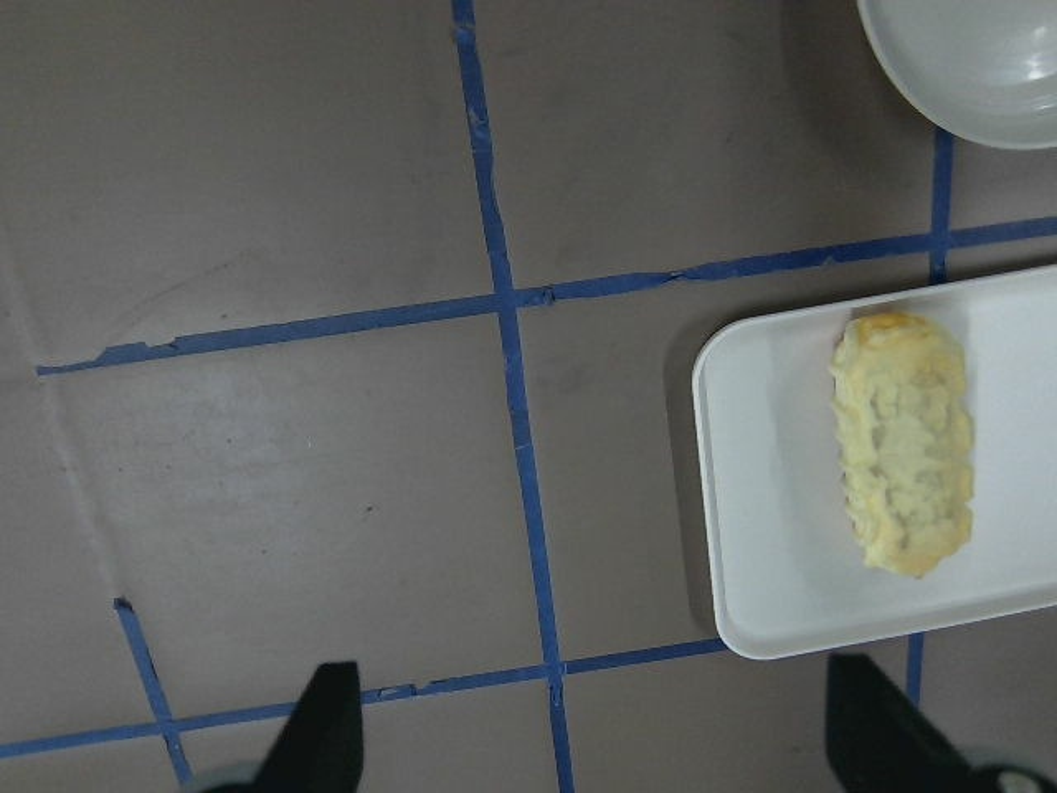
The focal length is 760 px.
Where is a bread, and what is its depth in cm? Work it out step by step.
Position in the image: (904, 428)
Endpoints: (841, 451), (971, 436)
Span in pixels = √((971 - 841)² + (451 - 436)²) = 131 px
Physical span ≈ 6.7 cm
Distance = focal length · physical span / span in pixels = 760 · 6.7 / 131 = 38.9 cm
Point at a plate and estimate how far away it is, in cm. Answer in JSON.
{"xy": [795, 590], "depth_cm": 47.8}
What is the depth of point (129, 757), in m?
0.48
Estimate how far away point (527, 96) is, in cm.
37.5
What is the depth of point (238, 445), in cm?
42.1
